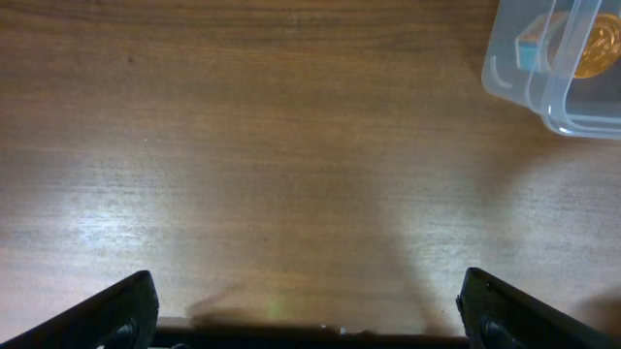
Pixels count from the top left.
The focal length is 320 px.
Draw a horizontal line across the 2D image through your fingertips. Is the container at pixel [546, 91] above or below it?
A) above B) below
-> A
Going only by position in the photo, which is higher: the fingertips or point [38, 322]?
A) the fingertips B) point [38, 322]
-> A
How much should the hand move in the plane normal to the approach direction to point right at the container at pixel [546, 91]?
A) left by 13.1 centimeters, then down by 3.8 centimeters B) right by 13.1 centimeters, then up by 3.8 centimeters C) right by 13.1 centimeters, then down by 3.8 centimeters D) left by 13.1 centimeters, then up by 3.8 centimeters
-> B
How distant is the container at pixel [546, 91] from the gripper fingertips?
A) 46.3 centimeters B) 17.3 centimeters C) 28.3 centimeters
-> B
